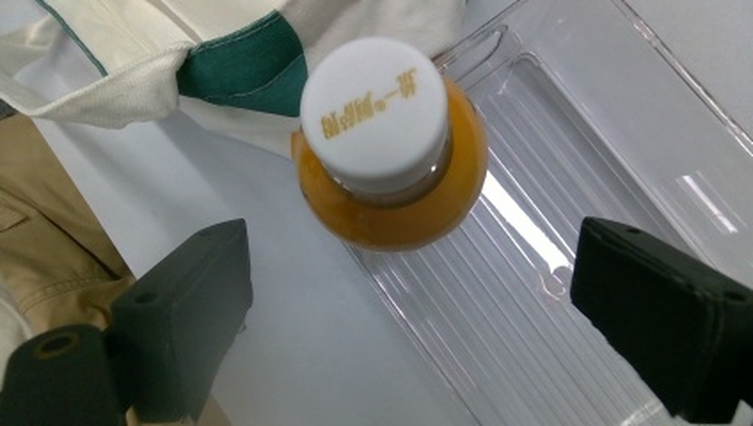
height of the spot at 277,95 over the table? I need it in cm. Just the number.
8.8
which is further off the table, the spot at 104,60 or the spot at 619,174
spot at 104,60
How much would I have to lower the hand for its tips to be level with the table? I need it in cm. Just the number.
13.3
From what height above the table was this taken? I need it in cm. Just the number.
24.6
